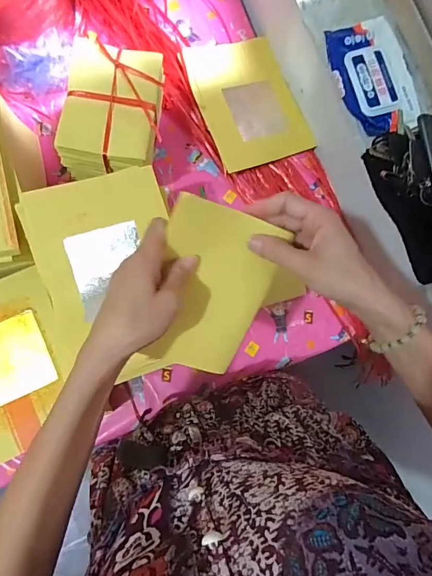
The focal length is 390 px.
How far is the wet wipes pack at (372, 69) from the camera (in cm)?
54.6
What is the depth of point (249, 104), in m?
0.66
